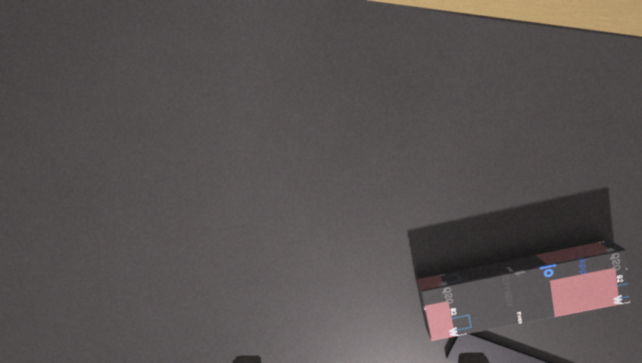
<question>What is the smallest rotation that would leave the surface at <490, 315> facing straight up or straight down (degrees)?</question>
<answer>~0 deg</answer>
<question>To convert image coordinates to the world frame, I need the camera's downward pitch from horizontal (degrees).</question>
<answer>~77 deg</answer>
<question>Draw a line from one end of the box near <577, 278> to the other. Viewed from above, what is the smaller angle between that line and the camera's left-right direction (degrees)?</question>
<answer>~14 deg</answer>
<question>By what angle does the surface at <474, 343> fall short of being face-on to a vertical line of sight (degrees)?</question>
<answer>~0 deg</answer>
